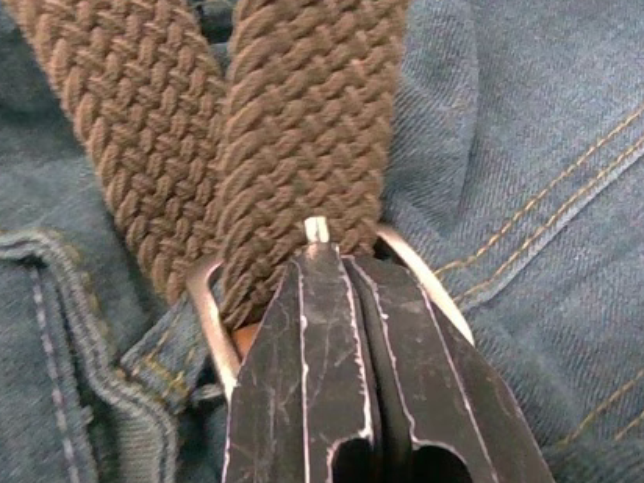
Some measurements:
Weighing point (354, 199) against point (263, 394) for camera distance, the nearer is point (263, 394).
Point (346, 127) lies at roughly 9 cm from the camera.
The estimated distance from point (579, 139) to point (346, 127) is 9 cm.
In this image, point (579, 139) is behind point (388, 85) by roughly 6 cm.
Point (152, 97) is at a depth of 11 cm.
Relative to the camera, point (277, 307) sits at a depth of 8 cm.
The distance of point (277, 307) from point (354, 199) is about 3 cm.
